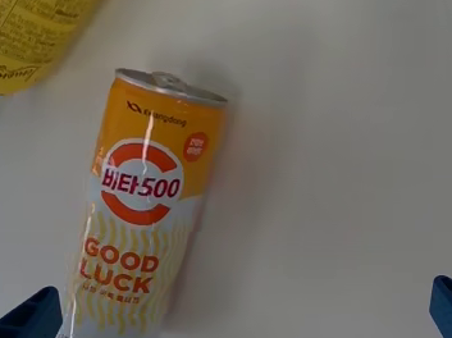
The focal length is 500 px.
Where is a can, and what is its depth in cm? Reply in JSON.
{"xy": [153, 159], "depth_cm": 20.2}
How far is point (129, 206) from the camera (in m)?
0.21
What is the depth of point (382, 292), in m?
0.22
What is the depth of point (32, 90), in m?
0.29
